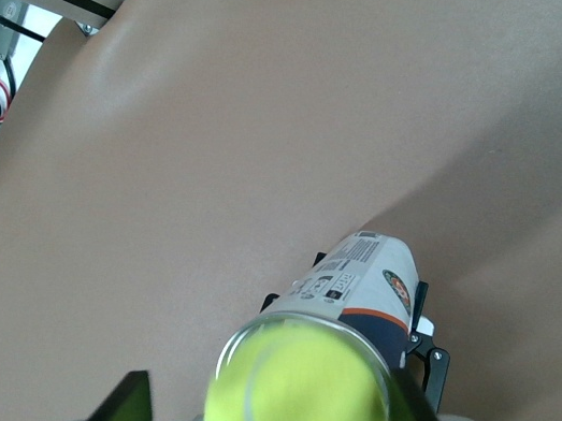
[request] Is the point at (441, 291) more distant from the camera than 76cm? Return a boolean.
[reply] False
[request] is the point at (12, 158) behind the point at (345, 228) depth-wise
Return a boolean.
[reply] True
[request] Quick one: depth of the point at (366, 391)?
[reply] 13.8cm.
[request] Distance of the point at (133, 272) from the lens?
[reply] 44.3cm.
[request] What's the range from the camera to the point at (408, 20)?
[reply] 32.1cm.
[request] What's the distance from my viewpoint to the point at (389, 136)?
[reply] 33.6cm.
